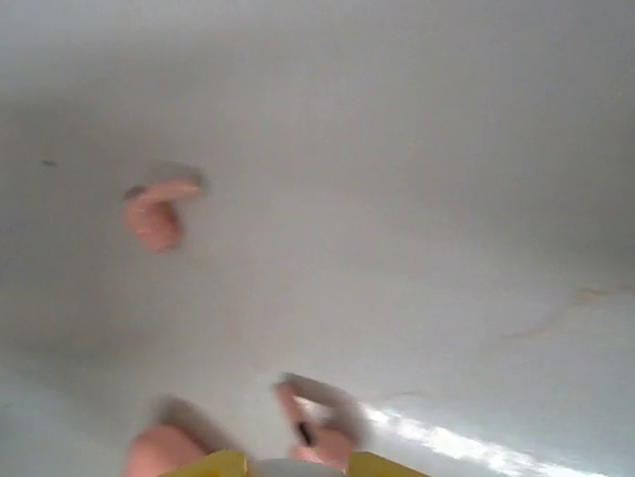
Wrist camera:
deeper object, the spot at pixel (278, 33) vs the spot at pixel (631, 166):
the spot at pixel (278, 33)
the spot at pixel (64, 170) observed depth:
219 millimeters
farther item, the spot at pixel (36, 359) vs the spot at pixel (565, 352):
the spot at pixel (36, 359)
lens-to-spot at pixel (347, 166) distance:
156 millimeters
